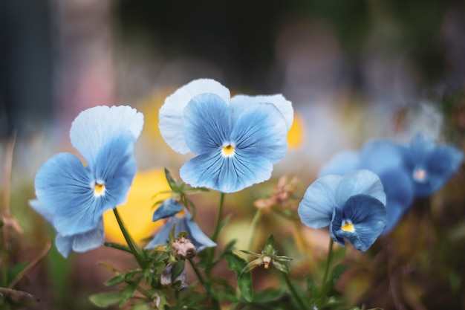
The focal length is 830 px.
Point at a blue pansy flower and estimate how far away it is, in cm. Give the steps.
Position in the image: (93, 179)
Edges: (61, 250), (123, 106)
Apparent size = √((123 - 61)² + (250 - 106)²) = 157 px
Physical size ≈ 5.3 cm
Distance from the camera = focal length × physical size / apparent size = 830 × 5.3 / 157 = 28.0 cm
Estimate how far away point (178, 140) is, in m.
0.29
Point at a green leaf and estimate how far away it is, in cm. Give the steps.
Position in the image: (241, 276)
Edges: (229, 251), (251, 300)
Apparent size = √((251 - 229)² + (300 - 251)²) = 54 px
Physical size ≈ 1.9 cm
Distance from the camera = focal length × physical size / apparent size = 830 × 1.9 / 54 = 29.2 cm
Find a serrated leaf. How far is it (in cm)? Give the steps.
Position in the image: (105, 298)
Edges: (90, 300), (121, 296)
Apparent size = √((121 - 90)² + (300 - 296)²) = 31 px
Physical size ≈ 1.1 cm
Distance from the camera = focal length × physical size / apparent size = 830 × 1.1 / 31 = 29.5 cm
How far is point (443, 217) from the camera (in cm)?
43.2
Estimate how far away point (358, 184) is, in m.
0.29
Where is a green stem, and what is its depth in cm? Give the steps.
Position in the image: (131, 241)
Edges: (113, 209), (144, 268)
Apparent size = √((144 - 113)² + (268 - 209)²) = 67 px
Physical size ≈ 2.3 cm
Distance from the camera = focal length × physical size / apparent size = 830 × 2.3 / 67 = 28.5 cm
